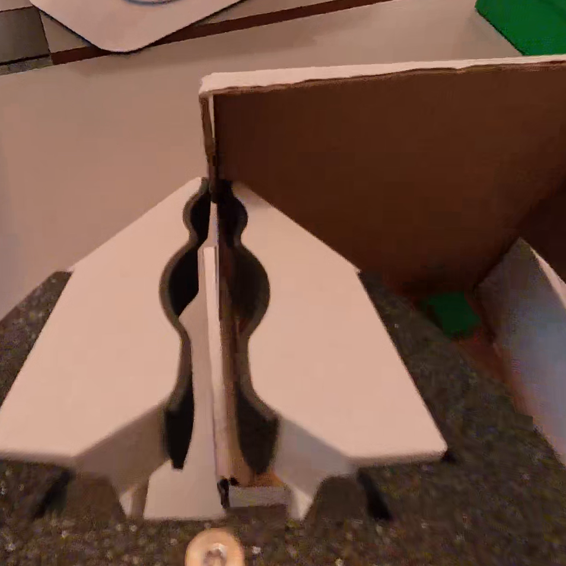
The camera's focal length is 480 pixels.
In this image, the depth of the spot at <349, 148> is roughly 6.3 in.
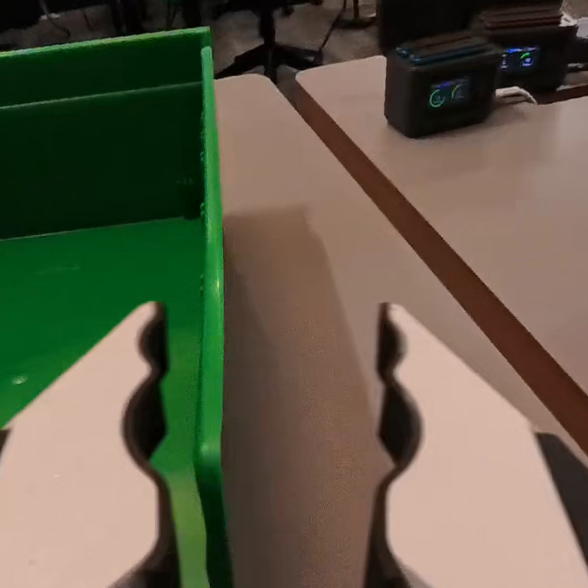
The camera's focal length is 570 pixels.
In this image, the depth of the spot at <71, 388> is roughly 3.8 in.
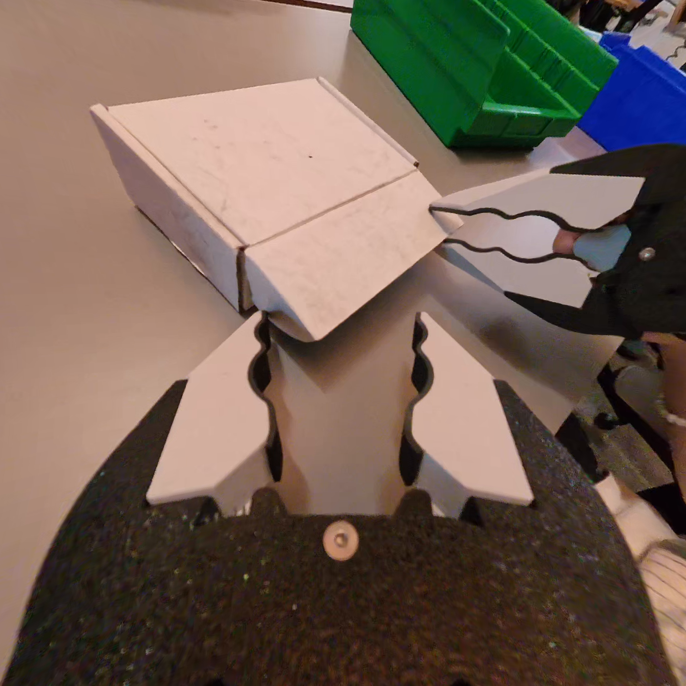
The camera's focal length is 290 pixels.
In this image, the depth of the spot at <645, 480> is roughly 47.5 in.
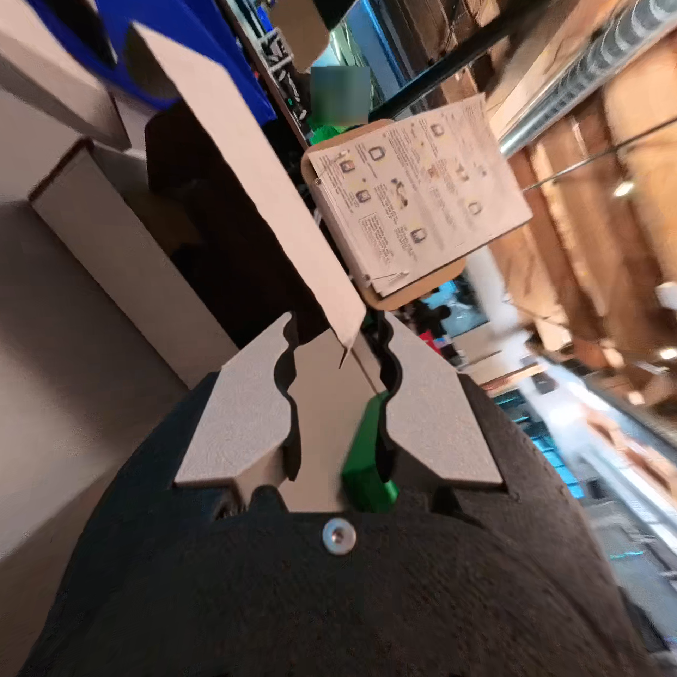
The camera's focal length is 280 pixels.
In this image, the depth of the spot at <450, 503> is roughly 2.4 in.
